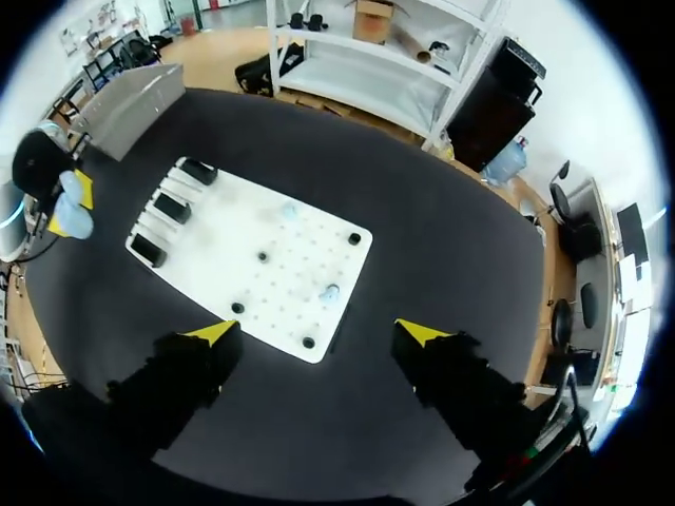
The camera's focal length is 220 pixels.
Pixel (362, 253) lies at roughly 25 centimeters from the camera.
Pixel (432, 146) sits 122 centimeters from the camera.
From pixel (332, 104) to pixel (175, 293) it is 151 centimeters.
